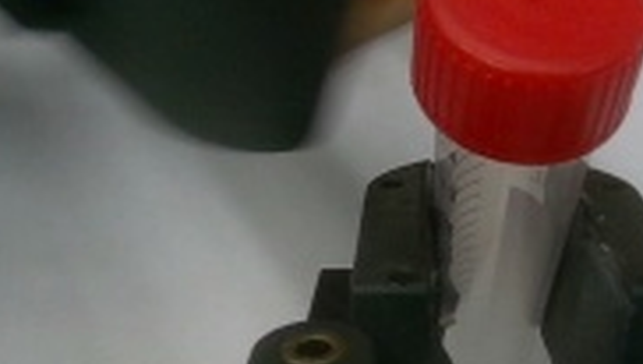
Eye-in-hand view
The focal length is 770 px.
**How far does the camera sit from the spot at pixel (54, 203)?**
0.250 m.

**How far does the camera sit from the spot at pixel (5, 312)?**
0.227 m.

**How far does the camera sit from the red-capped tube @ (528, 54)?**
0.052 m.

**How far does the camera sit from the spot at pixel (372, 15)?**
0.273 m.

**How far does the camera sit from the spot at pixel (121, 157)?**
0.259 m.

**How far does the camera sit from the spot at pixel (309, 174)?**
0.246 m.

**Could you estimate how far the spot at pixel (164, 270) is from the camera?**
0.230 m.

